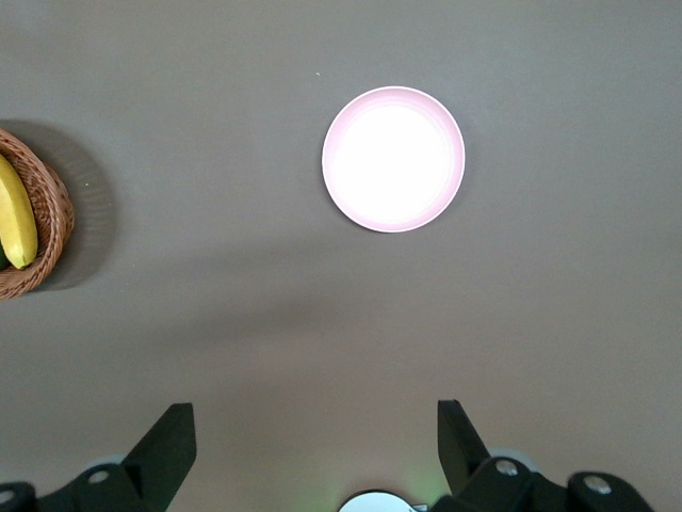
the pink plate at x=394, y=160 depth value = 0.584 m
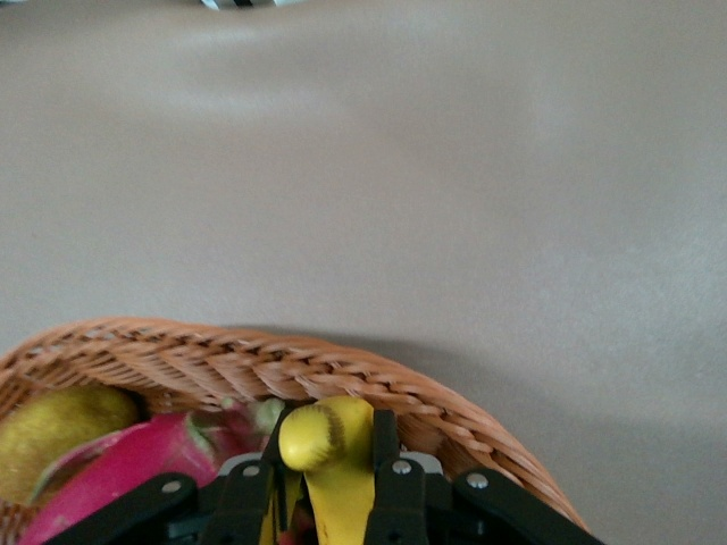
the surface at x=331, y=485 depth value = 0.140 m
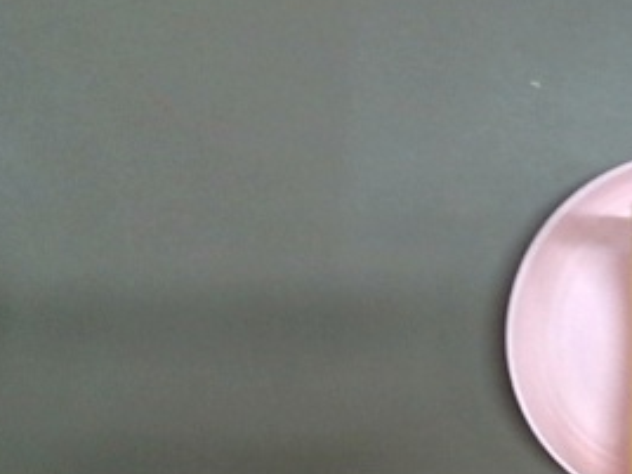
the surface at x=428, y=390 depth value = 0.511 m
